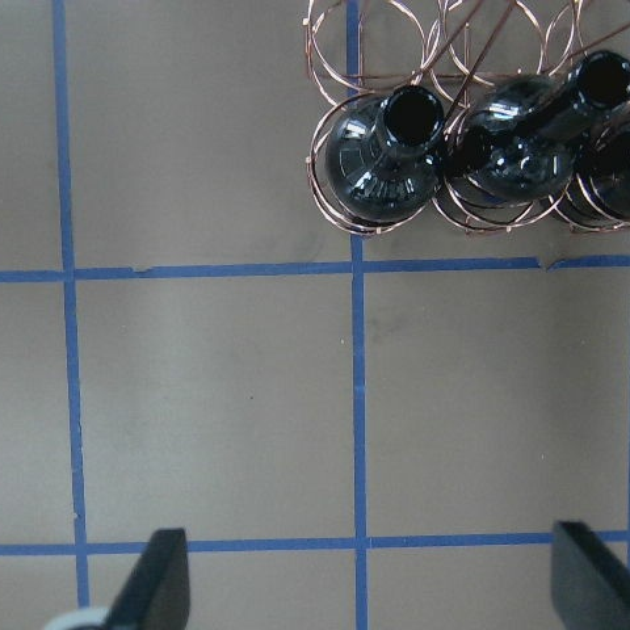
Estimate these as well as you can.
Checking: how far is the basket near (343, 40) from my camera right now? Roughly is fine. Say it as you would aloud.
Fifty centimetres
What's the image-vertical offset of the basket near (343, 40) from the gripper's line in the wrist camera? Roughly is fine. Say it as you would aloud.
Up twenty-five centimetres
